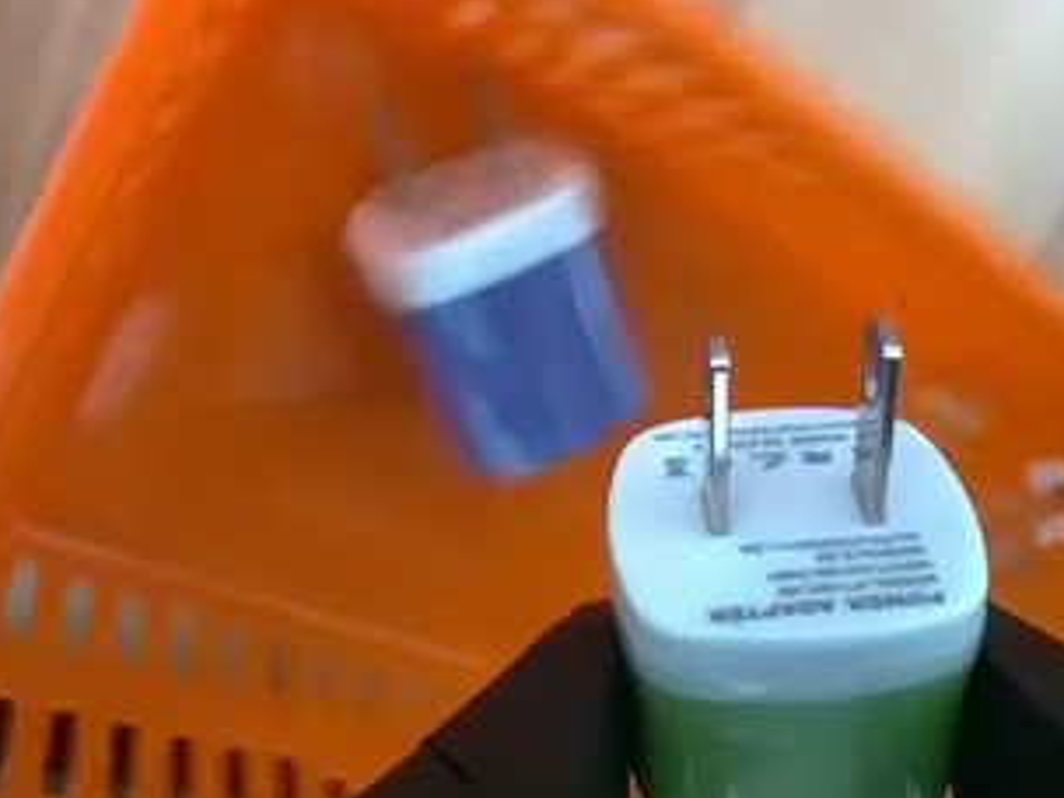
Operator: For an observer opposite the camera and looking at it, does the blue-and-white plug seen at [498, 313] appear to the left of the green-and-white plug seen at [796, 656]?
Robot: no
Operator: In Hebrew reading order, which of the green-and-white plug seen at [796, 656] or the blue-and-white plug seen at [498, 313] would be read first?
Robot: the green-and-white plug
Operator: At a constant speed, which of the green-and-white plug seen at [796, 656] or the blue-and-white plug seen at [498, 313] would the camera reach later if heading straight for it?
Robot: the blue-and-white plug
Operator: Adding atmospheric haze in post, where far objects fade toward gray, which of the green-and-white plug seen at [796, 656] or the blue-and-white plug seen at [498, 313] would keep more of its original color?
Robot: the green-and-white plug
